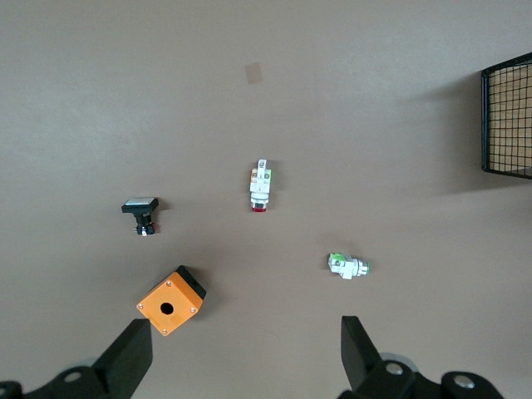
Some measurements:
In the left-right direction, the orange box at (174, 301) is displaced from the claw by 141 mm left.
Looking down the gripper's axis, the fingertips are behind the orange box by 343 mm.
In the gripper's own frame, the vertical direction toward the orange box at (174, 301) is down.
